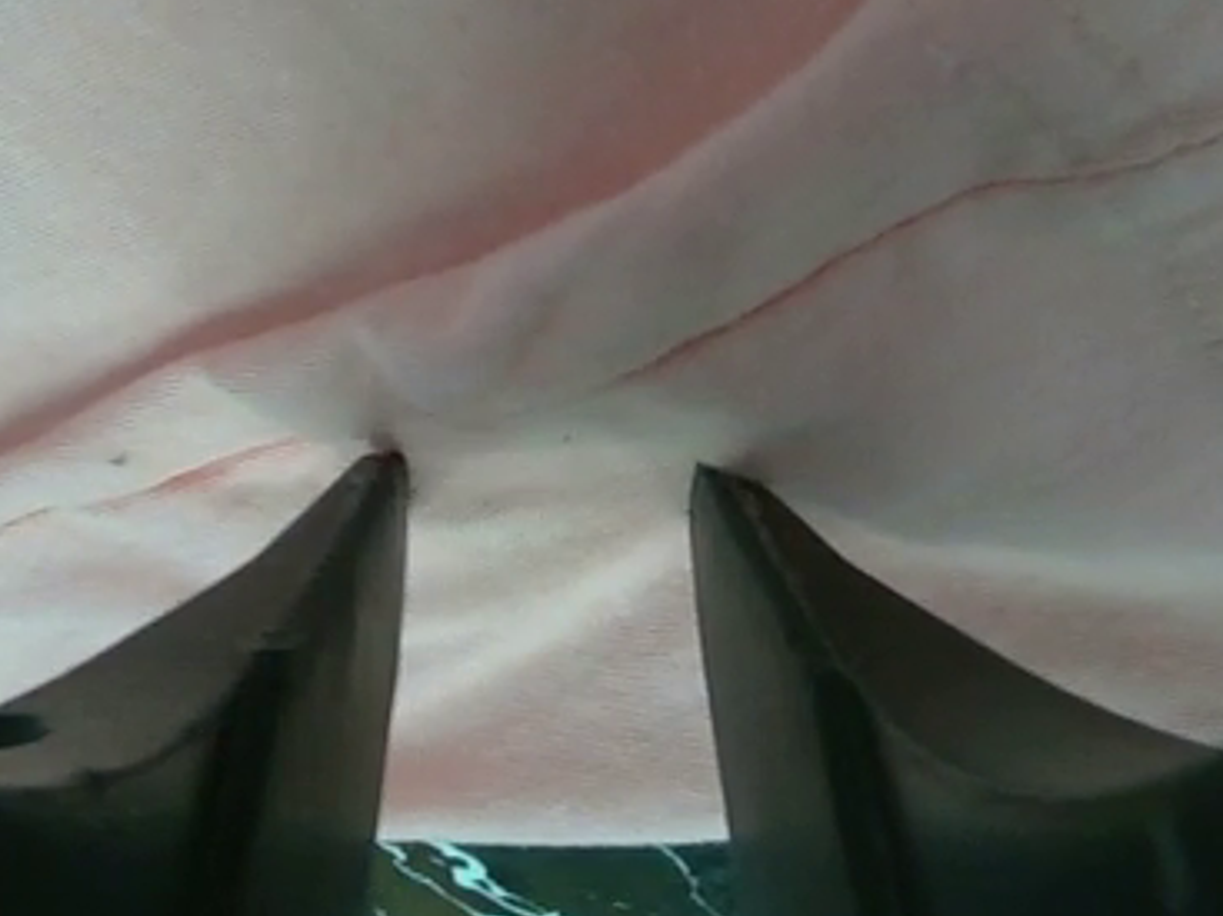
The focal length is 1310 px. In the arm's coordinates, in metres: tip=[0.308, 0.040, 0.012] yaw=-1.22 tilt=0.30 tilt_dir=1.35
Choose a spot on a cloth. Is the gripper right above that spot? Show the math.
Cloth: pixel (161, 8)
Going straight down, the gripper lands at: (550, 482)
Error right in the picture: about -0.036 m
Error up in the picture: about 0.056 m
Picture right, in the arm's axes = (cos(yaw), sin(yaw)) = (cos(-1.22), sin(-1.22)) = (0.344, -0.939)
Picture up, in the arm's axes = (-sin(yaw), cos(yaw)) = (0.939, 0.344)
Move = error right * picture right + error up * picture up = -0.036 * (0.344, -0.939) + 0.056 * (0.939, 0.344) = (0.040, 0.053) m
Goal = tip + move = (0.308, 0.040) + (0.040, 0.053) = (0.348, 0.093) m
Distance to move = sqrt(0.040^2 + 0.053^2) = 0.066 m
Lined up (within 0.02 m)? 0.066 >= 0.02, so no
